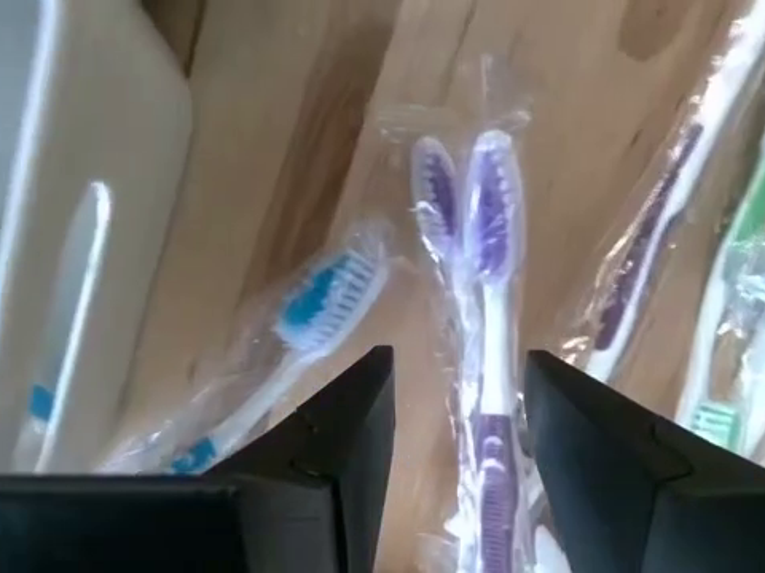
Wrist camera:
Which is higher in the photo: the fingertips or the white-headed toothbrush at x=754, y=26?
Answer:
the white-headed toothbrush at x=754, y=26
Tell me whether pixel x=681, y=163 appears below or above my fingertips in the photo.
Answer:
above
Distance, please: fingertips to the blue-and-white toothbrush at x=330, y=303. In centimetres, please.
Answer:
3.8
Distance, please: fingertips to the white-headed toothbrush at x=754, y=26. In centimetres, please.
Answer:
12.6
